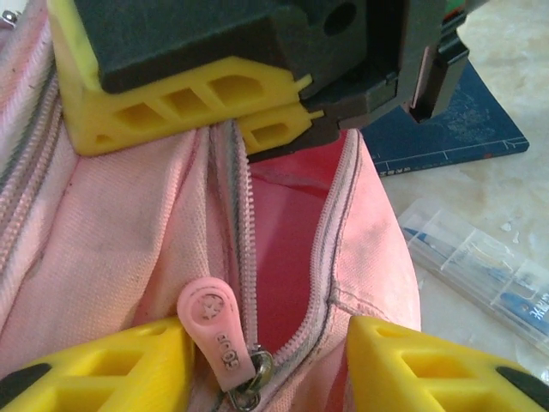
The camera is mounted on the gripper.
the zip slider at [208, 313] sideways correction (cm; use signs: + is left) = +1.6
